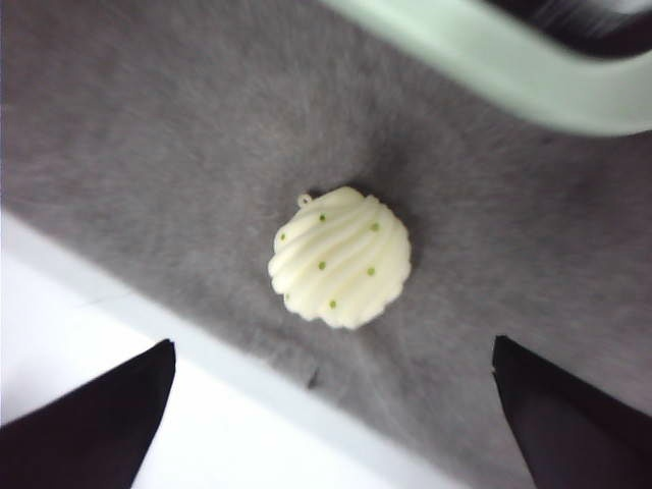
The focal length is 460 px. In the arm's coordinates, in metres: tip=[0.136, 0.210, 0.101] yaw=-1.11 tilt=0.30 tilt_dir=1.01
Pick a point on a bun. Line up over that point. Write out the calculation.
Bun: at (341, 255)
Going straight down, the gripper lands at: (357, 306)
Error right in the picture ~ -0.006 m
Error up in the picture ~ 0.020 m
Picture right, in the arm's axes = (cos(yaw), sin(yaw)) = (cos(-1.11), sin(-1.11)) = (0.445, -0.896)
Picture up, in the arm's axes = (-sin(yaw), cos(yaw)) = (0.896, 0.445)
Move = error right * picture right + error up * picture up = -0.006 * (0.445, -0.896) + 0.020 * (0.896, 0.445) = (0.015, 0.014) m
New position = tip + move = (0.136, 0.210) + (0.015, 0.014) = (0.151, 0.224) m
Length of the move = sqrt(0.015**2 + 0.014**2) = 0.021 m
Lined up to begin with (within 0.02 m)? 0.021 >= 0.02, so no
